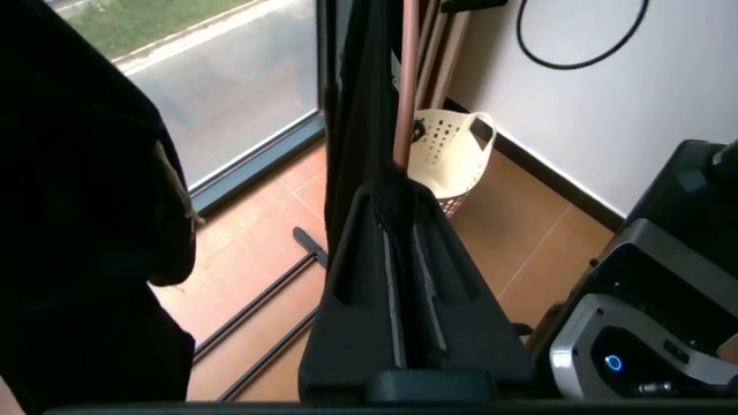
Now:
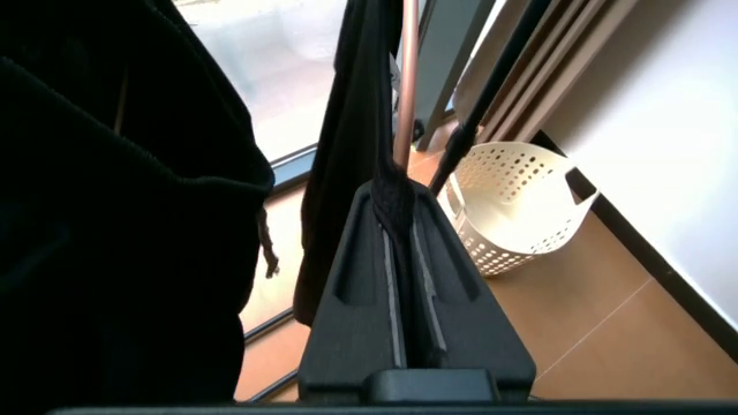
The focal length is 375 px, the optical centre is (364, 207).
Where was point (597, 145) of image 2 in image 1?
[495, 100]
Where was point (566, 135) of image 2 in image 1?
[469, 97]
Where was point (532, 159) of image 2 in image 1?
[440, 122]
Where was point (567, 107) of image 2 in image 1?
[463, 73]
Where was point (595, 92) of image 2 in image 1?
[479, 55]
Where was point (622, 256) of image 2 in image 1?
[542, 192]
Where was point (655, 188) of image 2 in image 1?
[548, 125]
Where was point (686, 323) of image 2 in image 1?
[604, 235]
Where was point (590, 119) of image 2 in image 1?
[483, 78]
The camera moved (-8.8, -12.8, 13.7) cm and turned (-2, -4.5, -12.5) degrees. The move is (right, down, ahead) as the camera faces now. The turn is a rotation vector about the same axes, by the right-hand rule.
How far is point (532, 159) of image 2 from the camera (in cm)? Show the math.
In image 1: (440, 122)
Lens distortion: small
Without the rotation = (440, 122) rotated by (2, 4.5, 12.5) degrees = (490, 129)
Parallax in x = 490 - 532 = -42 px
Pixels from centre = 490 - 364 = 126 px
Depth = (focal length * move right - pixels from centre * move ahead) / parallax = (375 * (-8.8) - 126 * 13.7) / (-42) = (-3300 - 1726.2) / (-42) = -5026.2 / (-42) = 119.7 cm
